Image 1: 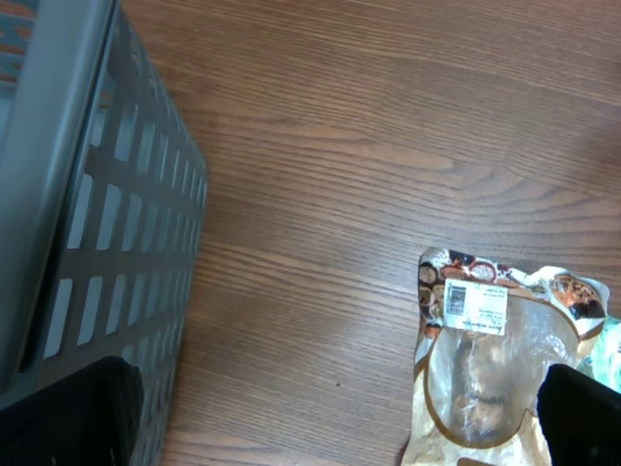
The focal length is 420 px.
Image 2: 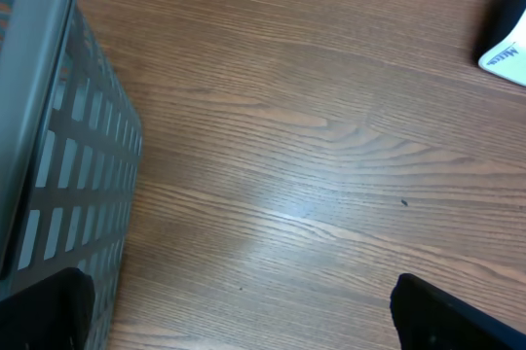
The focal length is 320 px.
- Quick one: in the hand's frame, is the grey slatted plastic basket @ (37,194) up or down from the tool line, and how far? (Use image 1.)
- Up: 0.036m
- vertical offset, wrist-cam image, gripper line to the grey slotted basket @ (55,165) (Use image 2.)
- Up: 0.014m
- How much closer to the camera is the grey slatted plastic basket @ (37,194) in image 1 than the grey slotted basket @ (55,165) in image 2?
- 0.040m
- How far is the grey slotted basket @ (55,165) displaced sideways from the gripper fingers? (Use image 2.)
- Left: 0.082m
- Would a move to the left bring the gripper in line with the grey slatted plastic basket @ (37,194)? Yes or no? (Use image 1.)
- Yes
